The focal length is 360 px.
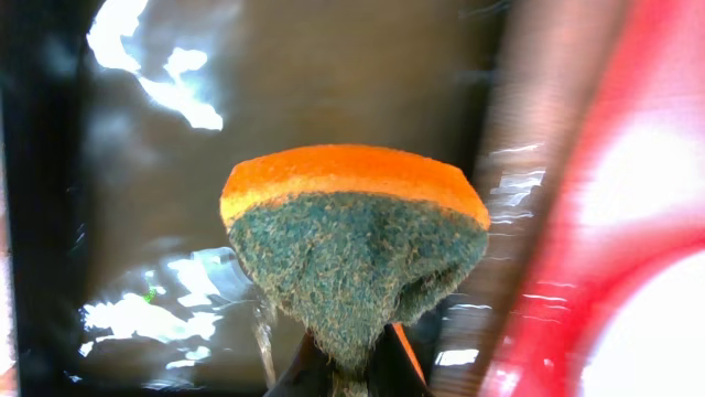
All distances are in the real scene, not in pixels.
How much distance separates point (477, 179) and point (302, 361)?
0.142m

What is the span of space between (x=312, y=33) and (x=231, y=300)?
13.3 cm

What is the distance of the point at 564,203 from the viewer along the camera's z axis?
191 mm

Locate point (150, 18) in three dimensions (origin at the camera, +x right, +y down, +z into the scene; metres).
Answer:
(-0.084, -0.075, 0.146)

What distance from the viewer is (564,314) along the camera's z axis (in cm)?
20.9

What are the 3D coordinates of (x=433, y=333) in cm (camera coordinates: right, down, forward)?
(4.5, 7.6, 20.2)

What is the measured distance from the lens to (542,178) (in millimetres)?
186

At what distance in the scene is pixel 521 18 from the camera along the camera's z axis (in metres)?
0.164

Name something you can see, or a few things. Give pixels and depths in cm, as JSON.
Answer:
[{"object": "sponge", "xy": [353, 243], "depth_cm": 6.8}]

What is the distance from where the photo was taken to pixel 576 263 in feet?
0.661

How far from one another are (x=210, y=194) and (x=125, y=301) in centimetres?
7.0

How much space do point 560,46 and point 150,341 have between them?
25.0 centimetres

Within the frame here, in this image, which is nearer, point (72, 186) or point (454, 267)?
point (454, 267)

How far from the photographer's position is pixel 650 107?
18.3 centimetres

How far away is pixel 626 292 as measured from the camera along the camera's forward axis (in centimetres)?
21.1

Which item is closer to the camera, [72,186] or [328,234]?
[328,234]

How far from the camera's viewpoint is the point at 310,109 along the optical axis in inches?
6.40

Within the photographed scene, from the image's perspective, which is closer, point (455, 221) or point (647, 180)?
point (455, 221)
